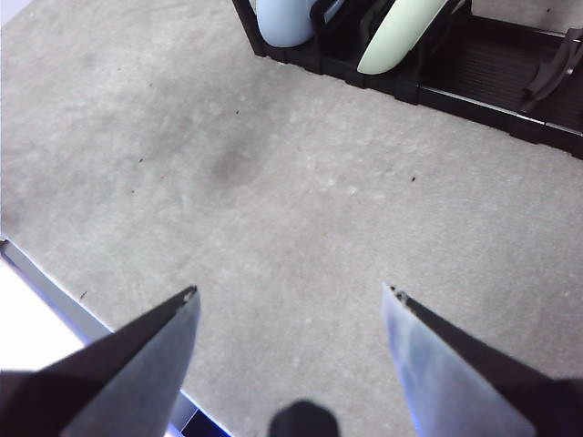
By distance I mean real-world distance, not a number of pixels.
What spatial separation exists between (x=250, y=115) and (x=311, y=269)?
0.20 metres

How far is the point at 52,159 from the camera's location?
1.674 feet

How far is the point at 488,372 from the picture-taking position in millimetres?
83

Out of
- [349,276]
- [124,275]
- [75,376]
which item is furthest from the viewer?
[124,275]

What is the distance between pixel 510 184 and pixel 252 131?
0.847 feet

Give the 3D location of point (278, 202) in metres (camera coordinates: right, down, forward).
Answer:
(-0.020, -0.014, 0.395)

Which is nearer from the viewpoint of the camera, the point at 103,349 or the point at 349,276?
the point at 103,349

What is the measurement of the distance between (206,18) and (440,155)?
39.3 cm

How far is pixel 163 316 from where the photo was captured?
104 mm

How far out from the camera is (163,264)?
1.291 feet

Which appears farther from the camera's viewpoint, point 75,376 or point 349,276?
point 349,276

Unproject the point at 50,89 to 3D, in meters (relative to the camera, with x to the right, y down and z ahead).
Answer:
(-0.354, -0.182, 0.588)

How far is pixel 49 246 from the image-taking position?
441mm

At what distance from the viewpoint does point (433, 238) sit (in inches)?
13.29

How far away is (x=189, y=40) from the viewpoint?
55.8cm

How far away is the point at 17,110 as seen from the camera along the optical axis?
58.5 centimetres

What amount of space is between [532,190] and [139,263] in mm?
357

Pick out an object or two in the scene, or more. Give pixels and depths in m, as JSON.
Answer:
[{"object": "rack", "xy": [492, 64], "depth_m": 0.401}]
